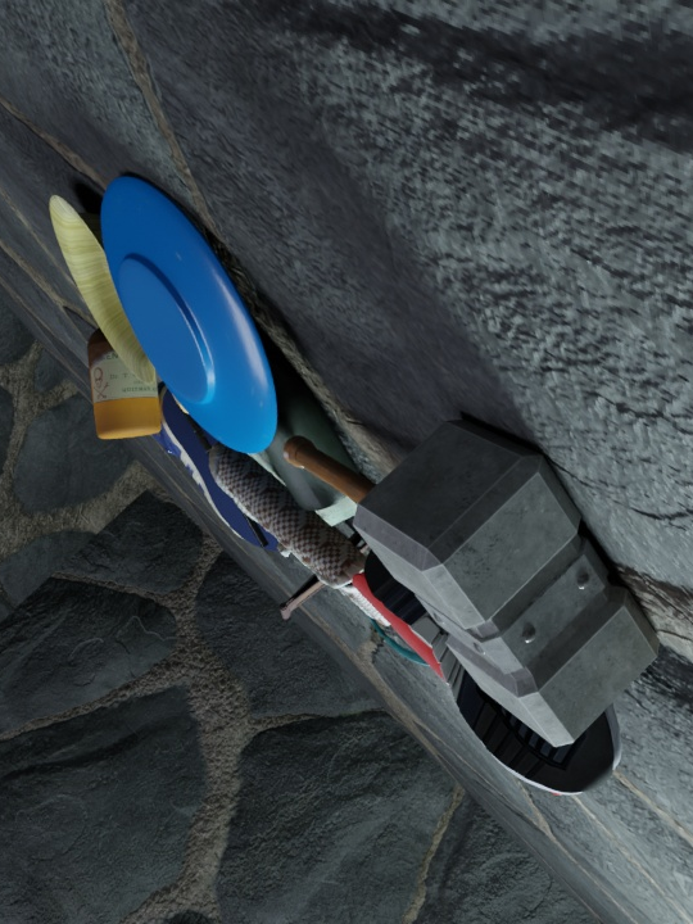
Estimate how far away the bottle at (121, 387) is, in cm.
123.5
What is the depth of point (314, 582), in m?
1.176
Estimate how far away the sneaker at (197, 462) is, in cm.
133.6
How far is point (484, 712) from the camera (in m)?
0.762
